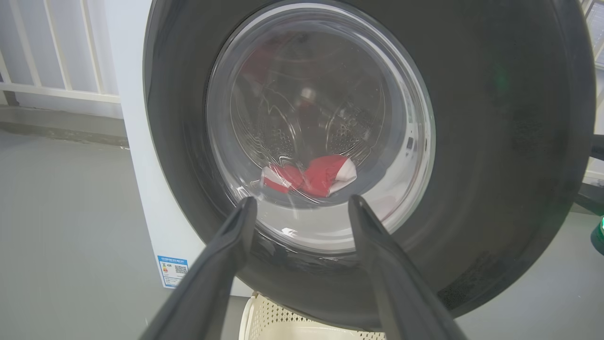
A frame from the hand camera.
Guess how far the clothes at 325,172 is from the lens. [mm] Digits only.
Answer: 472
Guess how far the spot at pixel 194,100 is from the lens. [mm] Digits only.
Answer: 344
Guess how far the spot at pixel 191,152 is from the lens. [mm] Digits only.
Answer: 374
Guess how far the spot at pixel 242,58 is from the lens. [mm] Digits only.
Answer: 348
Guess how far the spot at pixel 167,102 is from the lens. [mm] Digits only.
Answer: 325
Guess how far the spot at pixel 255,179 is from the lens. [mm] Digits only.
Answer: 454
